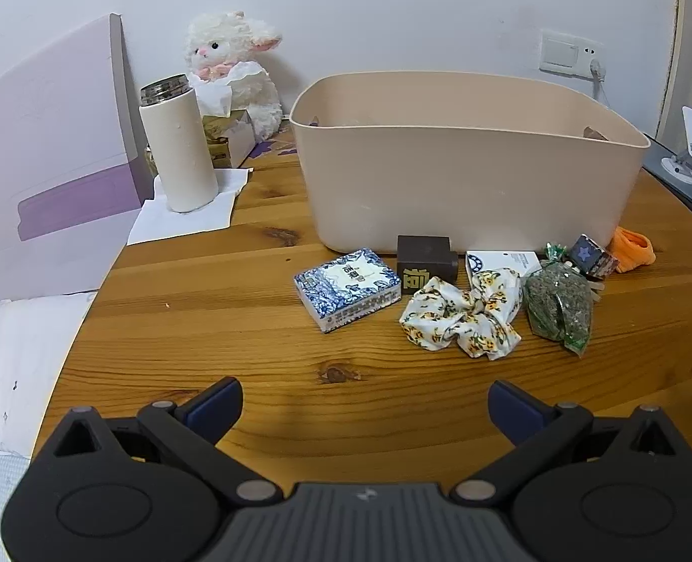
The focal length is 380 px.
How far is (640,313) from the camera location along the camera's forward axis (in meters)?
0.244

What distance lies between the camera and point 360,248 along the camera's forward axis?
1.019 ft

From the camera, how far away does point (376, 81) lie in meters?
0.385

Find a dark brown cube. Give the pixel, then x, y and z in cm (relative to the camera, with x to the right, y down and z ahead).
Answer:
(423, 264), at (5.5, -1.2, 26.4)

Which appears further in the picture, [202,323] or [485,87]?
[485,87]

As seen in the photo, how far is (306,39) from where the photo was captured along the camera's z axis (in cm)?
56.2

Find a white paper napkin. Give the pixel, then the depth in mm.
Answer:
[185,218], 400 mm

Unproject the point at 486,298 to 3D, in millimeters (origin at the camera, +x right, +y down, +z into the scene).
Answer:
(94, 11, 242)

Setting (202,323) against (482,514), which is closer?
(482,514)

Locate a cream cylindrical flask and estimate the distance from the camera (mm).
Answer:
(178,148), 359 mm

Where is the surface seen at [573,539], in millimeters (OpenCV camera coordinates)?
(34, 40, 40)

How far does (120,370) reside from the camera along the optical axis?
250 millimetres

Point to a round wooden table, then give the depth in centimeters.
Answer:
(205, 316), 28.5 centimeters

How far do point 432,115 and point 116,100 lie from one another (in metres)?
0.522

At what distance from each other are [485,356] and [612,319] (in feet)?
0.391

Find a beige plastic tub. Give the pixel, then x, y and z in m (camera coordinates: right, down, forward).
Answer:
(466, 181), at (0.084, -0.071, 0.252)

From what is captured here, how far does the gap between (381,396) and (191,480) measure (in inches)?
6.78

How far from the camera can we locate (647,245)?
27.3cm

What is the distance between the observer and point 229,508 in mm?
58

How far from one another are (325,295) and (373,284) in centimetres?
3.4

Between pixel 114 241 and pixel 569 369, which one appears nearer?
pixel 569 369

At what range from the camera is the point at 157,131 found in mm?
341

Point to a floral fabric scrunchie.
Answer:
(461,316)
